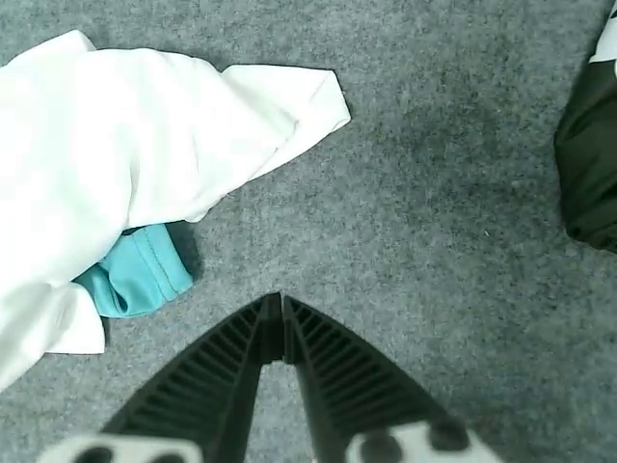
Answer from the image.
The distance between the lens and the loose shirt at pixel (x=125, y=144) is 22 cm.
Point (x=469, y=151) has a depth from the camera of 24 cm.
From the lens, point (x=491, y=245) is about 24 cm away.
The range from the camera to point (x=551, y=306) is 24 cm.
